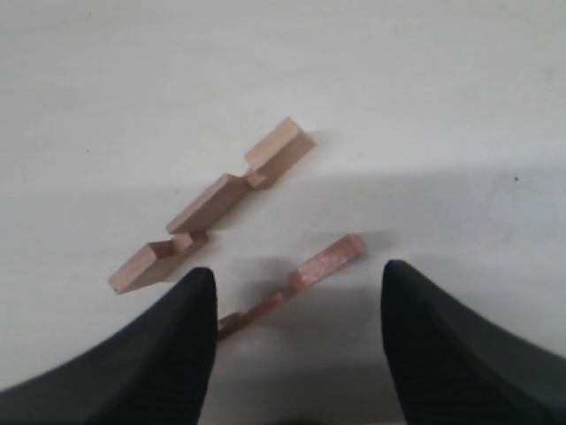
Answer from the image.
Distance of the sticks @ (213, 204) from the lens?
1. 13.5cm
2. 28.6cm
1
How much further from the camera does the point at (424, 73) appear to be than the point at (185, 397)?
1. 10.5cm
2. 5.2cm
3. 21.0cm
2
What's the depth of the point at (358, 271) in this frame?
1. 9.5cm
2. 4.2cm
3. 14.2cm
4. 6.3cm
3
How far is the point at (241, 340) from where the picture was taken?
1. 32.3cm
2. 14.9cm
2
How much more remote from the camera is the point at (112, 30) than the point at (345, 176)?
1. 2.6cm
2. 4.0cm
1
